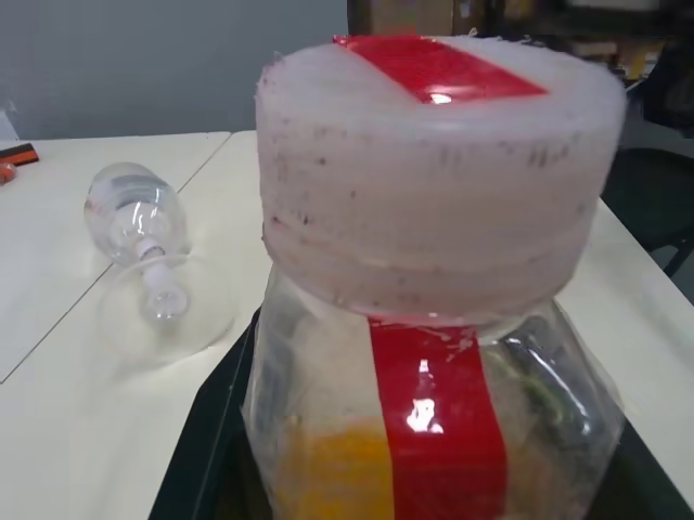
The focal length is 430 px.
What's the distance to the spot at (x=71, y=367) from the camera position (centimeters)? 25.1 centimeters.
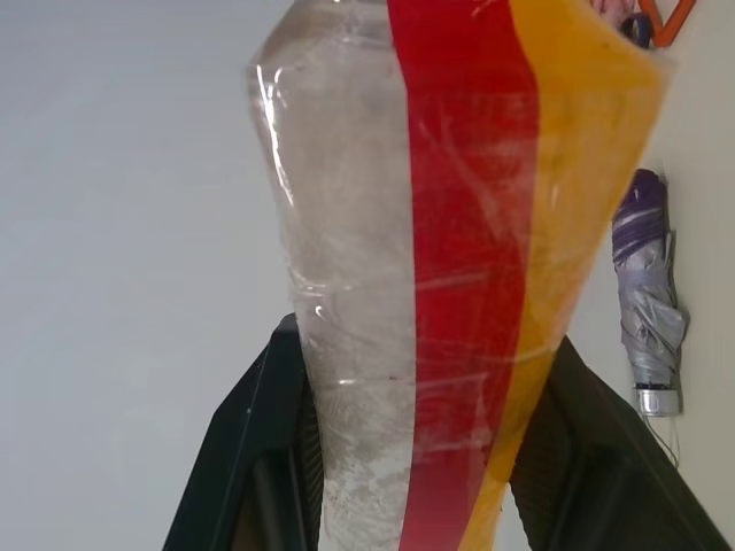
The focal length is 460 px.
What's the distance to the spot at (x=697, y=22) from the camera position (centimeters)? 38.8 centimeters.
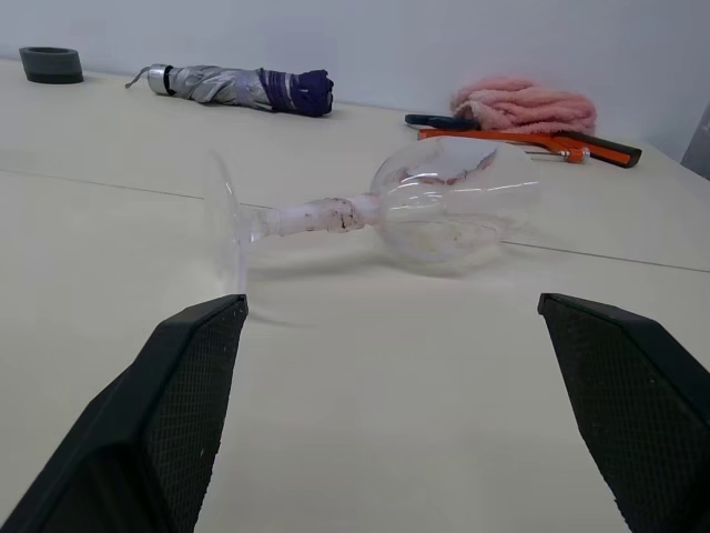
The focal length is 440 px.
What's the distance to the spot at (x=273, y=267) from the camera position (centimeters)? 24.4 centimeters.
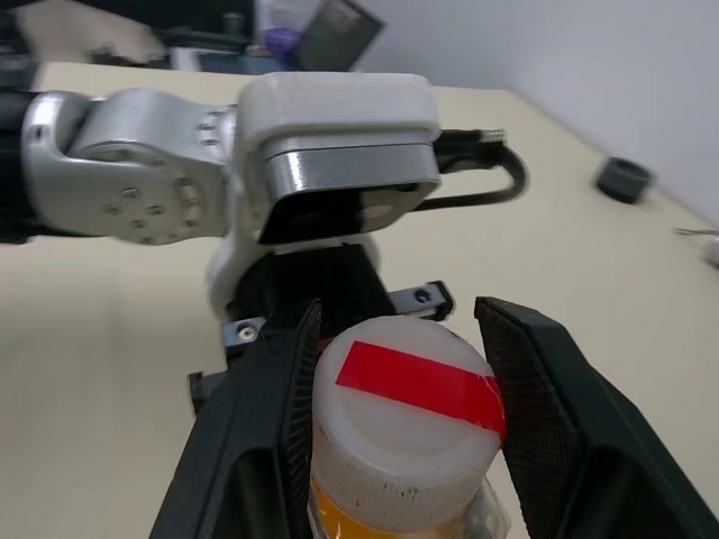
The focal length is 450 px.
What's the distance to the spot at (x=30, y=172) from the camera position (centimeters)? 16.2 centimeters.
